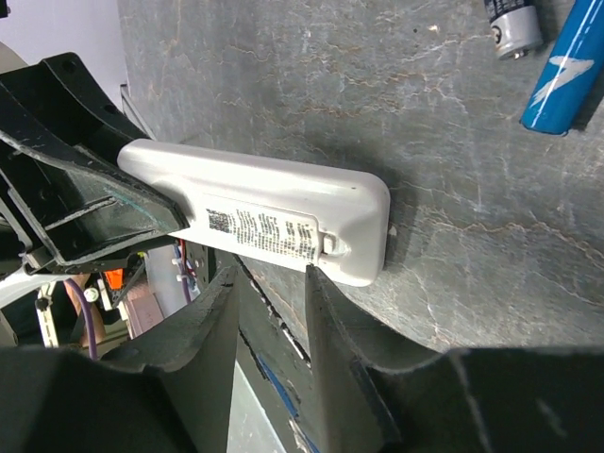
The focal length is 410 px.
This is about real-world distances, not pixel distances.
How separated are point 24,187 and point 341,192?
15.9 centimetres

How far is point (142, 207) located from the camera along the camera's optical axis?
182 mm

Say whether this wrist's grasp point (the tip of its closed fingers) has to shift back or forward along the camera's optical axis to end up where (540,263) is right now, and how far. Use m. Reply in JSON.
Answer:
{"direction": "back", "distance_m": 0.032}

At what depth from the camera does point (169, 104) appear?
1.339 ft

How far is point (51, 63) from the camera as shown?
0.679ft

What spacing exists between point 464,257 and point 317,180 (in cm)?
5.7

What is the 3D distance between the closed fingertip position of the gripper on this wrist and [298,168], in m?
0.042

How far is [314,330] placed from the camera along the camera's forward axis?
111 millimetres

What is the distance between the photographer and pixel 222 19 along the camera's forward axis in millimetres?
255

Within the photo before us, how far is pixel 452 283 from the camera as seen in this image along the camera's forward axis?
0.146m

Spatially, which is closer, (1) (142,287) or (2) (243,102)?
(2) (243,102)

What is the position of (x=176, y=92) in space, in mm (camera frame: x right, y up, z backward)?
(-118, 127, -377)

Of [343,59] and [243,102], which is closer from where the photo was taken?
[343,59]

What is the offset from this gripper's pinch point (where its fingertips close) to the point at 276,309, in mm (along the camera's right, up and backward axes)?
(-7, -40, -137)

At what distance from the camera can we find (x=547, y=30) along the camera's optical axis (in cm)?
10.1

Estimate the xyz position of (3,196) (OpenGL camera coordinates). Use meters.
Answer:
(-0.155, 0.015, -0.201)

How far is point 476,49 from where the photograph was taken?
11.8 cm

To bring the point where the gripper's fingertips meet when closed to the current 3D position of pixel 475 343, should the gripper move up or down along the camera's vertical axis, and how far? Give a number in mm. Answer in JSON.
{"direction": "down", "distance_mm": 23}

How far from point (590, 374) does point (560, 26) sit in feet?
0.313

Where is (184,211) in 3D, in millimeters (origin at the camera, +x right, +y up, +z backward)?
(-54, 7, -183)

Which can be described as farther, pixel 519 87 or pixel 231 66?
pixel 231 66

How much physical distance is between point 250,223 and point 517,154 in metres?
0.099

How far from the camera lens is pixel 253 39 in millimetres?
227

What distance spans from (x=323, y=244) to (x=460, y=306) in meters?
0.054

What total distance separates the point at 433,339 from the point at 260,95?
0.524ft

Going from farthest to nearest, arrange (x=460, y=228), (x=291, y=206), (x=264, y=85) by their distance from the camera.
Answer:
(x=264, y=85) → (x=291, y=206) → (x=460, y=228)

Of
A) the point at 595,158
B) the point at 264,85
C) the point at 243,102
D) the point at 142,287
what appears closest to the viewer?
the point at 595,158
